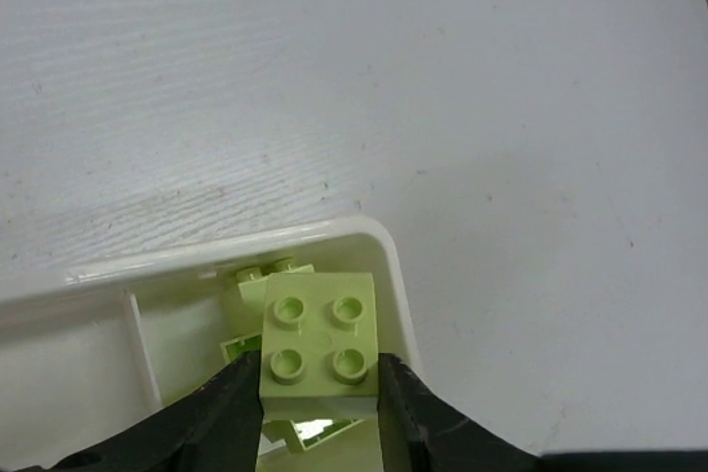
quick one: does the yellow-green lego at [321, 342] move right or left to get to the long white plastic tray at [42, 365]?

Left

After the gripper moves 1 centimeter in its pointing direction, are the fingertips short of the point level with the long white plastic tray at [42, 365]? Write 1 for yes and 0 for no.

1

